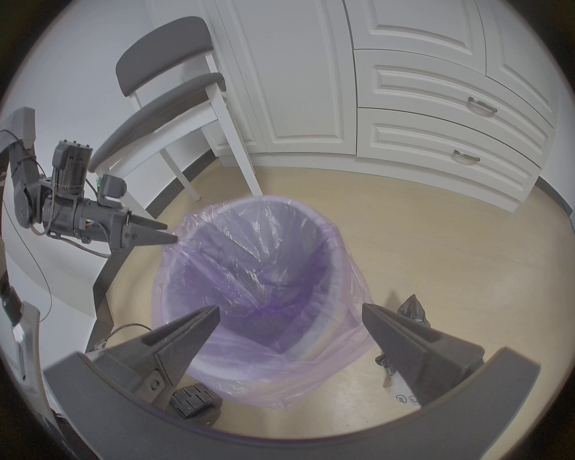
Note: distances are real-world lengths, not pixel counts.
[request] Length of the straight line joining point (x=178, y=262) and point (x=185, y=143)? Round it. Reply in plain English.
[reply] The distance of point (x=178, y=262) from point (x=185, y=143) is about 40 inches.
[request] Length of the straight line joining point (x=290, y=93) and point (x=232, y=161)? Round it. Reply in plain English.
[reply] The distance of point (x=290, y=93) from point (x=232, y=161) is about 21 inches.
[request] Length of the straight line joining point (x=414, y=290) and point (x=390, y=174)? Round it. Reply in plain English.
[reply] The distance of point (x=414, y=290) from point (x=390, y=174) is about 17 inches.
